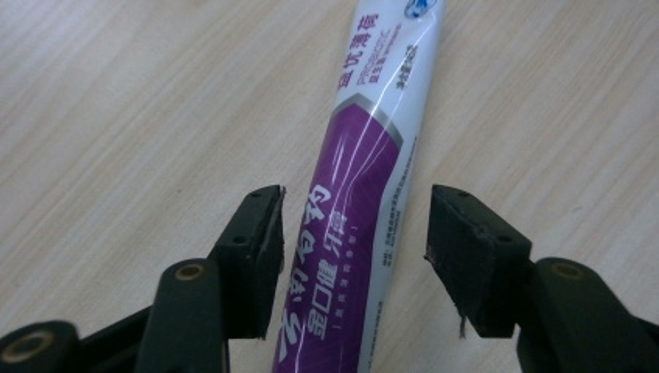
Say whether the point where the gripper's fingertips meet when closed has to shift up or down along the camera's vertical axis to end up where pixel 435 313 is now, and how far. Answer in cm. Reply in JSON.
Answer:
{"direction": "down", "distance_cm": 3.8}

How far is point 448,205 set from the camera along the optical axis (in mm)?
86

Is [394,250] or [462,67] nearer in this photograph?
[394,250]

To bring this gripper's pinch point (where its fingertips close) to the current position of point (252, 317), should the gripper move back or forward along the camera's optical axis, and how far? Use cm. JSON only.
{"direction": "back", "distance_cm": 4.0}

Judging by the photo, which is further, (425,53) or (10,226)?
(10,226)

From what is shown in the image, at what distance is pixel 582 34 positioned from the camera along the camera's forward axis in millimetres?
139

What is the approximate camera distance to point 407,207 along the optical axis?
130mm

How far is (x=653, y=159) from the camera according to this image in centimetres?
12.7

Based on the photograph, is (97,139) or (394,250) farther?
(97,139)

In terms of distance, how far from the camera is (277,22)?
148 mm

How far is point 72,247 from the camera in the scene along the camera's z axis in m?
0.135

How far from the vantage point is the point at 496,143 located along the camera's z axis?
13.2cm

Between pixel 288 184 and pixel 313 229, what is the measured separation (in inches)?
1.46

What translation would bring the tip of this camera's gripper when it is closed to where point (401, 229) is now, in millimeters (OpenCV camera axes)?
(18, 9, 14)

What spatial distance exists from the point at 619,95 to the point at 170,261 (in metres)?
0.189

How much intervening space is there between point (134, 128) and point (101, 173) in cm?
2.3

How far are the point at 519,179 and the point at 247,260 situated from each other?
0.360ft

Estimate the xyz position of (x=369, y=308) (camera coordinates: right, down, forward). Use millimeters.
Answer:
(12, 37, 104)

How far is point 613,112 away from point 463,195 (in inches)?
3.61

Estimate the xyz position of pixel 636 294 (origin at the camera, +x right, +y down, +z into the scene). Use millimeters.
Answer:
(109, 38, 119)

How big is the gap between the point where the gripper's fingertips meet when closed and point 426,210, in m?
0.032

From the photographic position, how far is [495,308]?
0.232 ft

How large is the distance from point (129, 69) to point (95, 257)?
3.24 inches

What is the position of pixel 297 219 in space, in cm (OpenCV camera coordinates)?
(-1.2, 1.3, 13.1)

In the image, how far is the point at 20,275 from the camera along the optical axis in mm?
135
